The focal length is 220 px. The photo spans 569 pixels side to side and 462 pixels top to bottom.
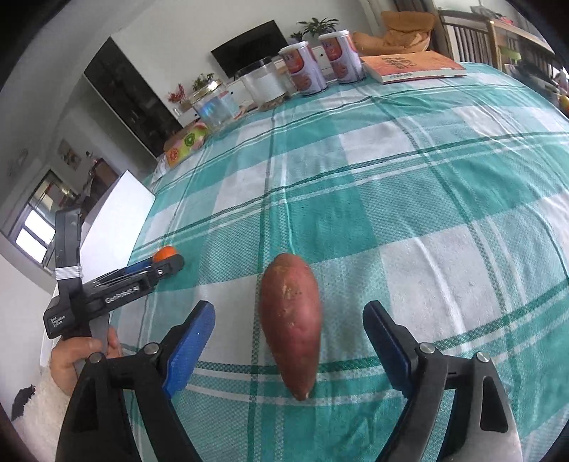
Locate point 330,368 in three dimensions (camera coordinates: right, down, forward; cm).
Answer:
(2.6, 7.6, 11.9)

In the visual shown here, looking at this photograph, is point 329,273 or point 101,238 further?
point 101,238

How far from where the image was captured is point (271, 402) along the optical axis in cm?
11.9

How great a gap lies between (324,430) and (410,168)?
0.726ft

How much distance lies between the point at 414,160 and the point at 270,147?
20.6 centimetres

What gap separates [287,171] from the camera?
0.247 metres

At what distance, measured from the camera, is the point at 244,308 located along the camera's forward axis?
170 millimetres

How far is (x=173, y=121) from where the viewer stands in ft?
8.010

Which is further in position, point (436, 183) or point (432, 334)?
point (436, 183)

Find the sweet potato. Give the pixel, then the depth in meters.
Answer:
(291, 325), 0.112 meters

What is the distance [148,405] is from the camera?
42mm

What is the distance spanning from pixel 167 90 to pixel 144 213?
9.691 feet

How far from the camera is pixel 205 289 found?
7.93 inches

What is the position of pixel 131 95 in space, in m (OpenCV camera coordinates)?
(-2.210, -2.115, 1.937)

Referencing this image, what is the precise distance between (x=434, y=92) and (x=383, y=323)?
0.365 m

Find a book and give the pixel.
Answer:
(413,66)

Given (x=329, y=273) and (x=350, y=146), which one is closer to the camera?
(x=329, y=273)

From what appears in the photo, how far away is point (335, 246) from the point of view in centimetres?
16.7

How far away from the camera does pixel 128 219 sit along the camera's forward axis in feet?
1.137
